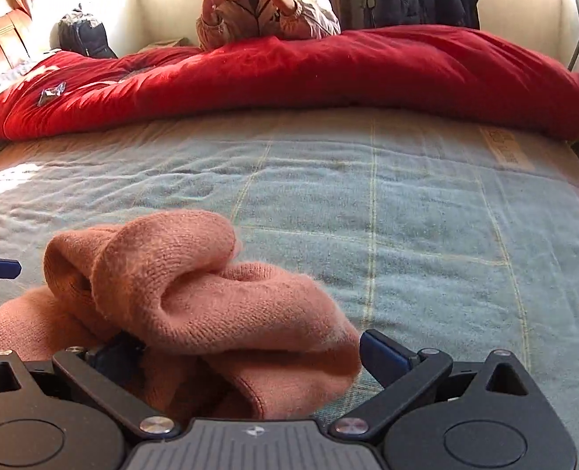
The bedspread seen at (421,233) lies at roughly 338mm from the camera.
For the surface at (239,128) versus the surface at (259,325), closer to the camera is the surface at (259,325).
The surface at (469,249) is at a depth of 319mm.
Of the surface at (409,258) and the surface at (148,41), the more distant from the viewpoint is the surface at (148,41).
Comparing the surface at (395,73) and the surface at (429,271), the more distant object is the surface at (395,73).
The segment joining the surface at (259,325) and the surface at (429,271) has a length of 244mm.
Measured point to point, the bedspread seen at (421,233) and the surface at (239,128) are 369mm apart.
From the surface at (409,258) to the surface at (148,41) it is 2644mm.
